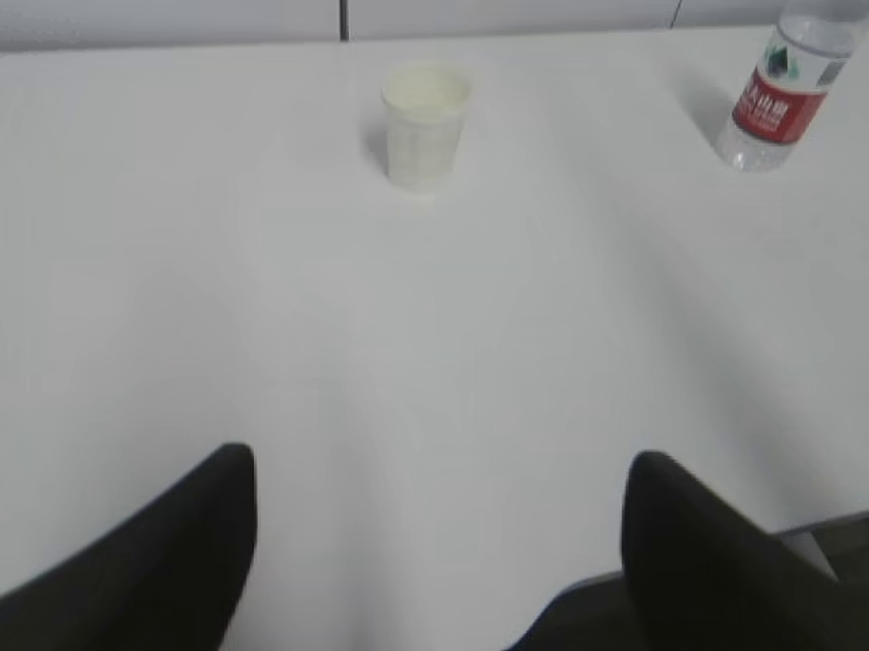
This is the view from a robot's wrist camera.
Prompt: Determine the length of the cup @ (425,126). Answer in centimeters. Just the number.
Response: 9.9

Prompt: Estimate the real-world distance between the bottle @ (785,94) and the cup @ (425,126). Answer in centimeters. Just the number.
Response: 28.5

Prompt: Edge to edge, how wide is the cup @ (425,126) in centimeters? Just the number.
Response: 5.9

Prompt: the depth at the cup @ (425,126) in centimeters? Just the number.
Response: 47.5

